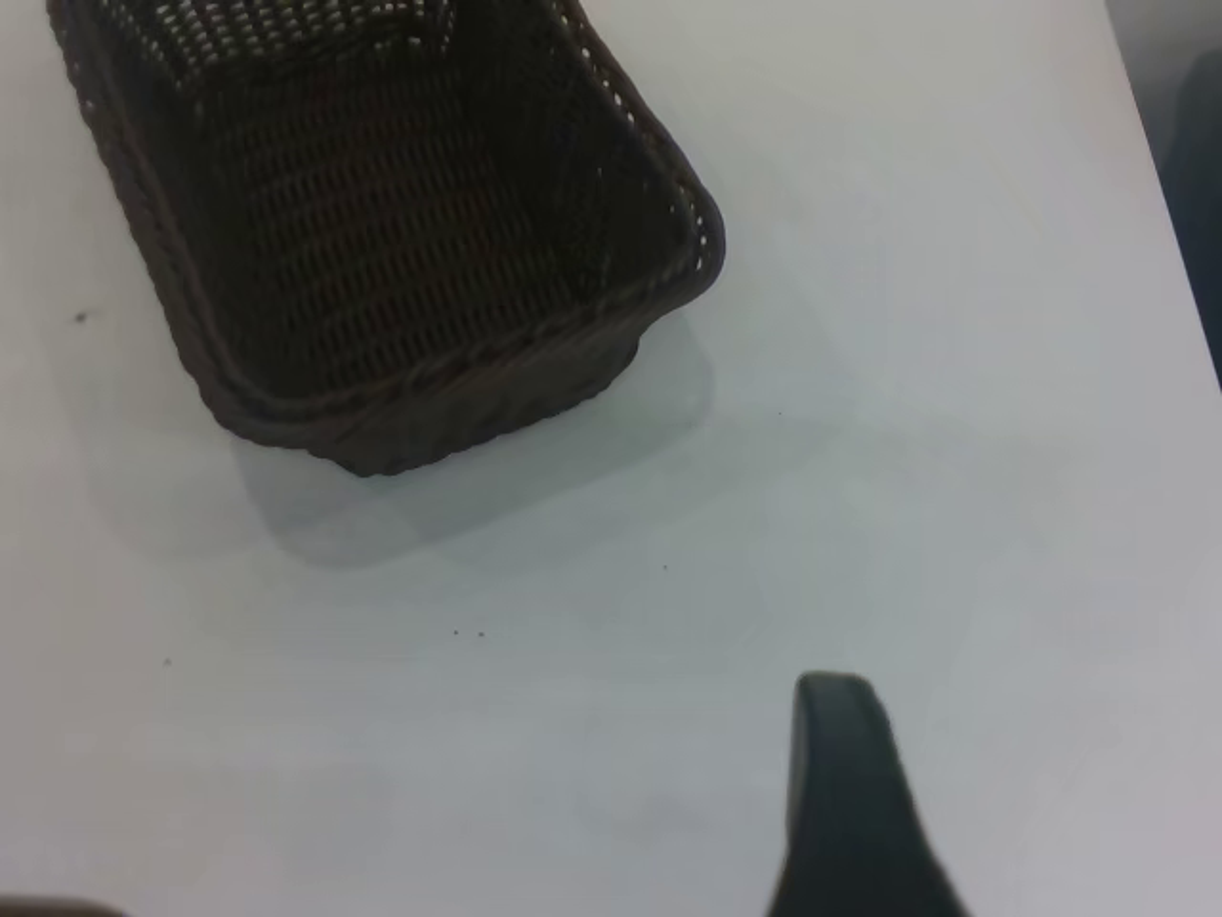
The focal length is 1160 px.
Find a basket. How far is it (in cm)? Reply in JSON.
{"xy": [382, 251], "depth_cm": 53.0}
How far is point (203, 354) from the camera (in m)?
0.385
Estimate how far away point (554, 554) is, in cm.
47.2
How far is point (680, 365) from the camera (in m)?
0.524
